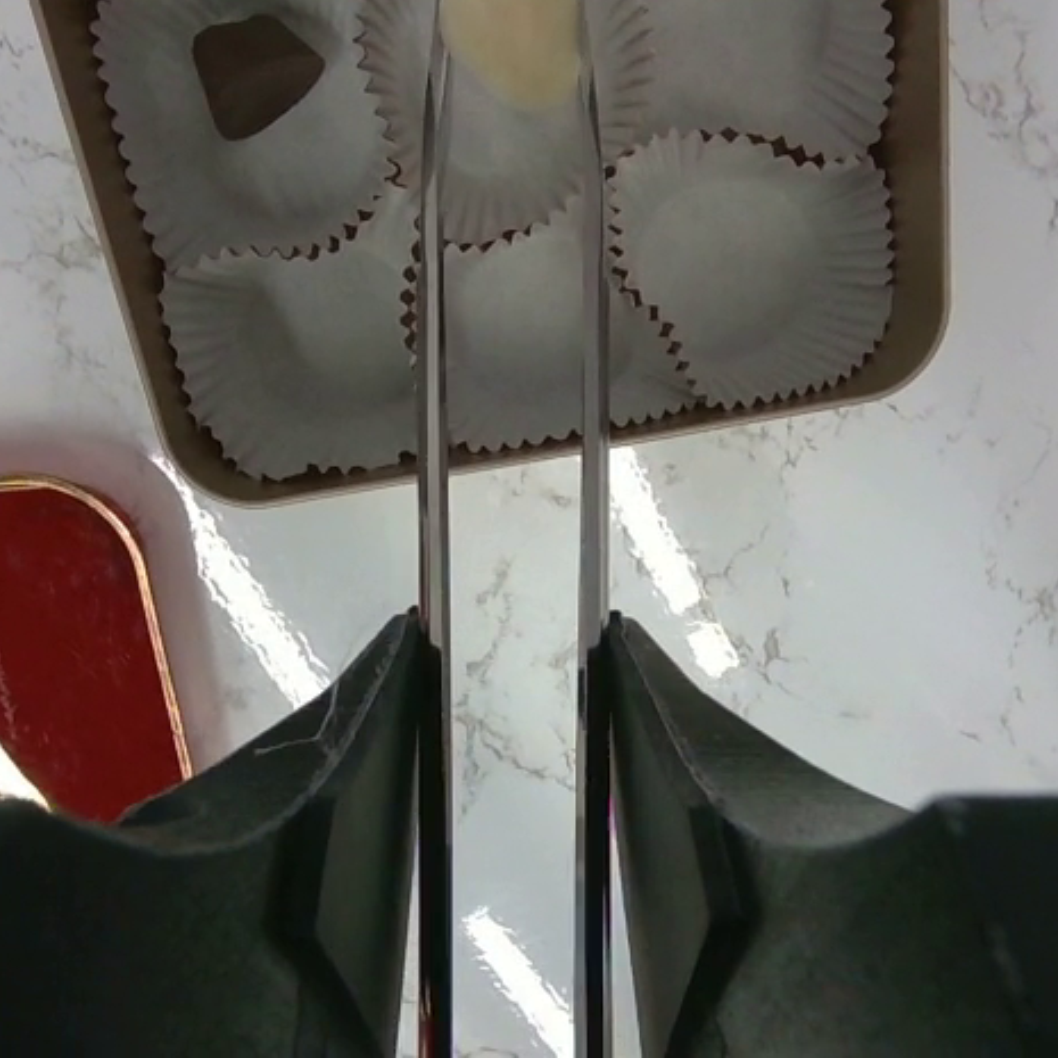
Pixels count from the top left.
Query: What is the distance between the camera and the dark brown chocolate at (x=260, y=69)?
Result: The camera is 0.207 m from the dark brown chocolate at (x=260, y=69).
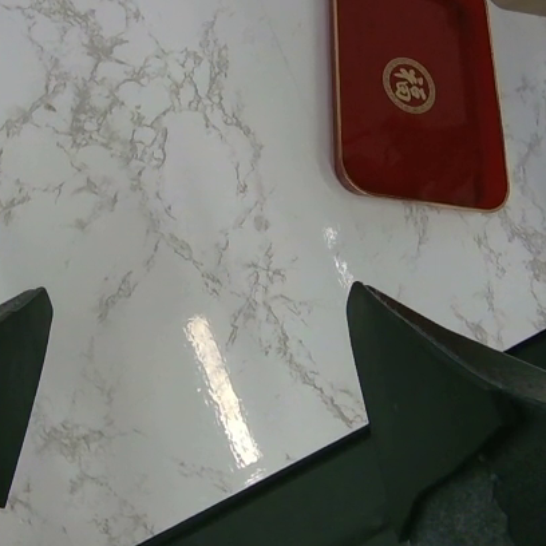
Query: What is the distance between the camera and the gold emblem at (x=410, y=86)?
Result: The camera is 0.472 m from the gold emblem at (x=410, y=86).
